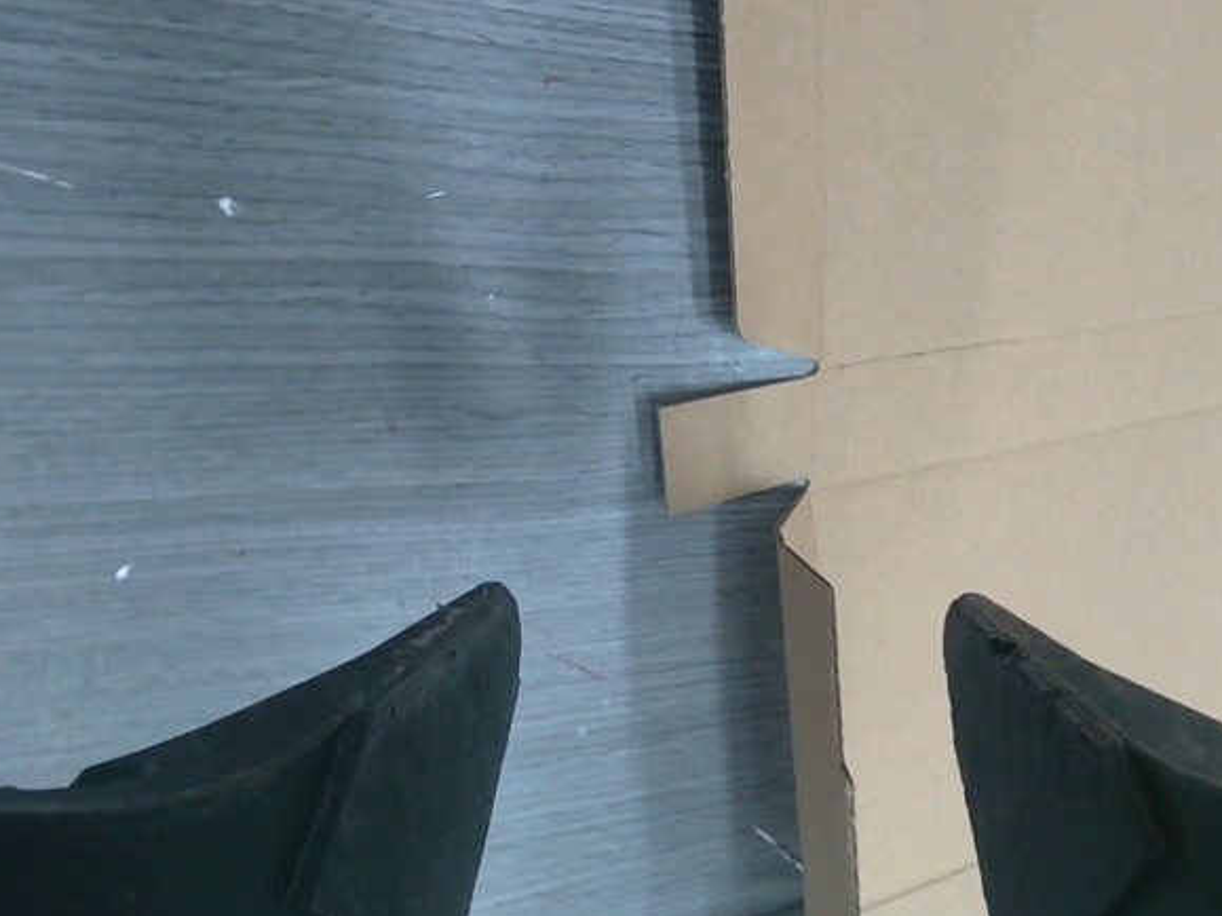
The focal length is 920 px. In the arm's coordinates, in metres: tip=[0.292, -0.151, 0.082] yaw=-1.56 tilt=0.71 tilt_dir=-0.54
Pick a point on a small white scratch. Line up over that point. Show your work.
Small white scratch: pixel (7, 165)
Going straight down, the gripper lands at: (606, 493)
Gap right in the image ≈ -0.100 m
Gap up in the image ≈ 0.069 m
Image right, in the arm's axes = (cos(yaw), sin(yaw)) = (cos(-1.56), sin(-1.56)) = (0.011, -1.000)
Image up, in the arm's axes = (-sin(yaw), cos(yaw)) = (1.000, 0.011)
Move = gap right * image right + gap up * image up = -0.100 * (0.011, -1.000) + 0.069 * (1.000, 0.011) = (0.068, 0.101) m
Goal = tip + move = (0.292, -0.151) + (0.068, 0.101) = (0.360, -0.050) m
Distance to move = sqrt(0.068^2 + 0.101^2) = 0.122 m
Lined up before moving (within 0.02 m)? 0.122 >= 0.02, so no
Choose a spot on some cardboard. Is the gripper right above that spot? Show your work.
Cardboard: pixel (1081, 182)
Going straight down, the gripper lands at: (606, 493)
Gap right in the image ≈ 0.129 m
Gap up in the image ≈ 0.071 m
Image right, in the arm's axes = (cos(yaw), sin(yaw)) = (cos(-1.56), sin(-1.56)) = (0.011, -1.000)
Image up, in the arm's axes = (-sin(yaw), cos(yaw)) = (1.000, 0.011)
Move = gap right * image right + gap up * image up = 0.129 * (0.011, -1.000) + 0.071 * (1.000, 0.011) = (0.072, -0.128) m
Goal = tip + move = (0.292, -0.151) + (0.072, -0.128) = (0.364, -0.279) m
Distance to move = sqrt(0.072^2 + (-0.128)^2) = 0.147 m
Lined up (within 0.02 m)? 0.147 >= 0.02, so no
